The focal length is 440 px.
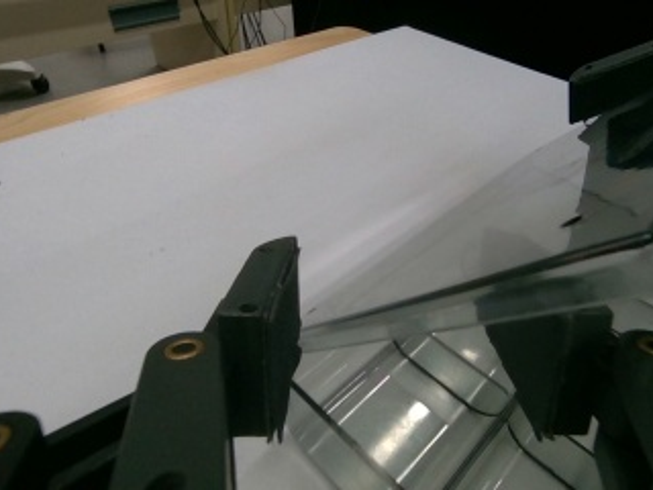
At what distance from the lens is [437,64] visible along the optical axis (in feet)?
1.523

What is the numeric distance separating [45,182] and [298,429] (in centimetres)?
23.3

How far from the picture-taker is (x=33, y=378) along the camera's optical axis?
189 millimetres

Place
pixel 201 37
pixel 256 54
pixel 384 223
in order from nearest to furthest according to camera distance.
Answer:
pixel 384 223
pixel 256 54
pixel 201 37

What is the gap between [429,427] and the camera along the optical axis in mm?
175

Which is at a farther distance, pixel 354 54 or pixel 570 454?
pixel 354 54

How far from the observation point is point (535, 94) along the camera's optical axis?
41.7 centimetres

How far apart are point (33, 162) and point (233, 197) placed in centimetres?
14.2

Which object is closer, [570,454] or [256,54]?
[570,454]

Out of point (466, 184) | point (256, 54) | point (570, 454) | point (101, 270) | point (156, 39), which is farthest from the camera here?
point (156, 39)

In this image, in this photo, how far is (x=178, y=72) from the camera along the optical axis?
47.3 cm

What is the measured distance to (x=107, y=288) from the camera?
0.226 metres

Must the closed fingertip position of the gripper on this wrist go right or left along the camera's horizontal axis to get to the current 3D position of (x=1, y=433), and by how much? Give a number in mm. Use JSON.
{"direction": "left", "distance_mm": 55}

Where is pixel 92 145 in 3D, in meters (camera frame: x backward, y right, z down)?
(-0.324, -0.167, -0.071)

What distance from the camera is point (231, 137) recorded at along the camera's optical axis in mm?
339

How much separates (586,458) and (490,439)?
0.121ft

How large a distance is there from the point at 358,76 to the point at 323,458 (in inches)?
14.33

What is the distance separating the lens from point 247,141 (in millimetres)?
335

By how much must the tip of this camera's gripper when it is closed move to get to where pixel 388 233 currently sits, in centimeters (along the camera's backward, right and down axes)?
(-14.9, 2.3, -1.4)

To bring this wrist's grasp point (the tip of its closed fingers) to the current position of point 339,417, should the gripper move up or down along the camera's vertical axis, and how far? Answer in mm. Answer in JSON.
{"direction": "down", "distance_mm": 62}

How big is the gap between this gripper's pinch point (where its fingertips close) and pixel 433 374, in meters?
0.099

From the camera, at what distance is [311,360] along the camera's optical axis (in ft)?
0.648

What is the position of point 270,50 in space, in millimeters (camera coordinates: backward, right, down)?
(-528, -66, -231)

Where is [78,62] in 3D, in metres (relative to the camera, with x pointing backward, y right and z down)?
(-1.923, -1.056, -0.780)

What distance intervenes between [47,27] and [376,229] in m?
1.310

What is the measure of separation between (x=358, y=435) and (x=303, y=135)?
237 millimetres
